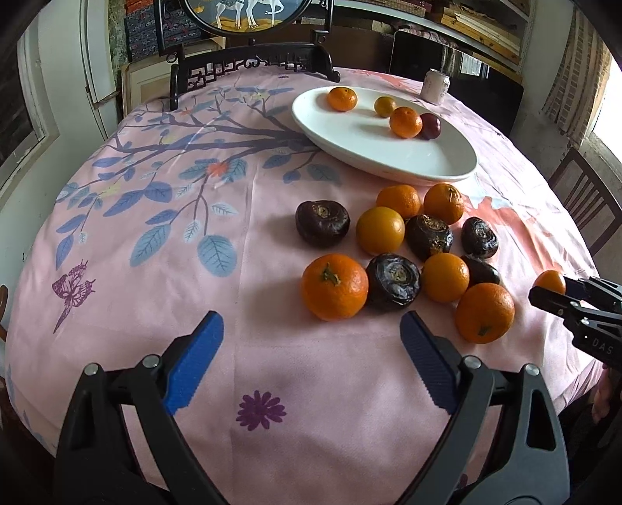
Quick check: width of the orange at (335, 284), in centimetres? 4
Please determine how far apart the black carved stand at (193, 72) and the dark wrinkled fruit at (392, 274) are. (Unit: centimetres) 54
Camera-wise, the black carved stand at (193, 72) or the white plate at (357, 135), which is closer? white plate
